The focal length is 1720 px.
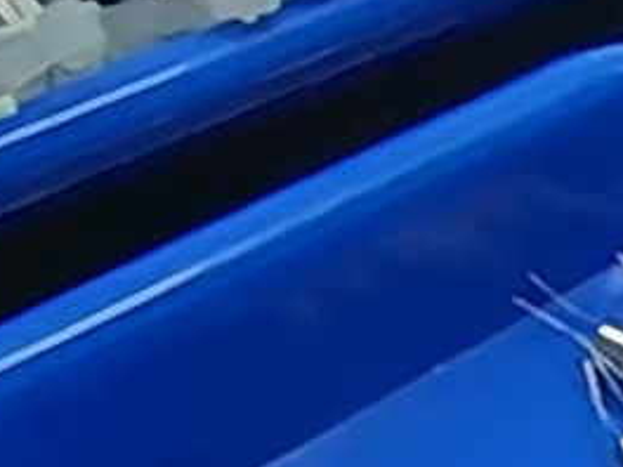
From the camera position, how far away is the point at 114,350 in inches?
8.05

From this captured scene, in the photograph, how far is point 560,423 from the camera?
22.5 cm

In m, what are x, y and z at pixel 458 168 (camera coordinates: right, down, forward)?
(0.020, -0.009, 0.229)

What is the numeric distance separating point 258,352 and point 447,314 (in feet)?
0.100

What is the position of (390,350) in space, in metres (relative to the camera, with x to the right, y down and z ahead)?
(0.010, 0.015, 0.229)

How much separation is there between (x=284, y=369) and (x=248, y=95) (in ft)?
0.128

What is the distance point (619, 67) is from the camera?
0.241 meters

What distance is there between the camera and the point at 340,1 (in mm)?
241

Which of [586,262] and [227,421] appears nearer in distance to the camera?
[227,421]

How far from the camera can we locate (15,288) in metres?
0.233

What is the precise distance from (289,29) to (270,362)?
0.048 m

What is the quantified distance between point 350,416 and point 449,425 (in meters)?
0.013

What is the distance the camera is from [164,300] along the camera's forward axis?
0.679 ft

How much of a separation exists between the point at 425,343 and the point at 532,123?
0.109 feet

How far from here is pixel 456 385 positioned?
8.98 inches

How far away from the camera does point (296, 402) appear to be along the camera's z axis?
222mm

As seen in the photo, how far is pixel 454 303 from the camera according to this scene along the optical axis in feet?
0.767

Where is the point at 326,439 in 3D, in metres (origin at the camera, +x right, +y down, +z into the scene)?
(0.002, 0.026, 0.221)

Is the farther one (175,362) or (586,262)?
(586,262)
